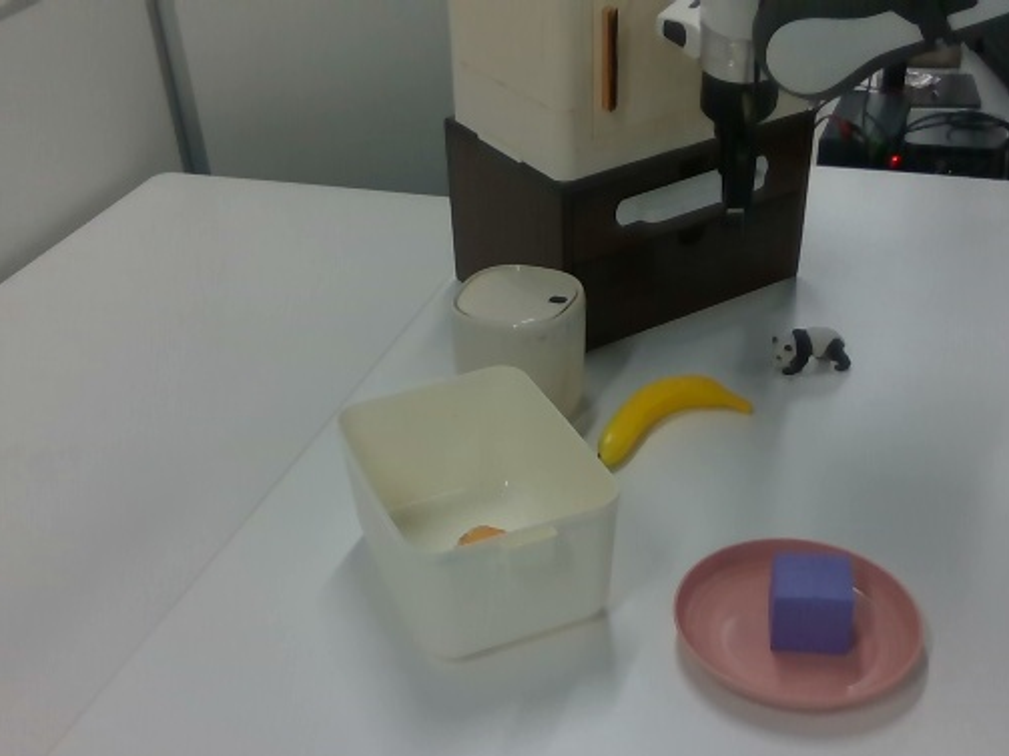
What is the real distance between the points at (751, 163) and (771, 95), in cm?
6.5
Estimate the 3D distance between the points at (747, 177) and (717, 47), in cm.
13.3
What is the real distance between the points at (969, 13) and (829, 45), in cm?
10.4
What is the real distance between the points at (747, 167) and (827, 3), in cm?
23.9
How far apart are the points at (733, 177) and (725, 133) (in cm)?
5.5
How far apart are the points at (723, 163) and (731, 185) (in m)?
0.036
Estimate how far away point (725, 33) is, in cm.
110.2
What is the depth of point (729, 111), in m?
1.172
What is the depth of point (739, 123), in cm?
118.0
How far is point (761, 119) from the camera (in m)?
1.181
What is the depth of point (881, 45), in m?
0.958
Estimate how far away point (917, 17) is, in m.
0.932
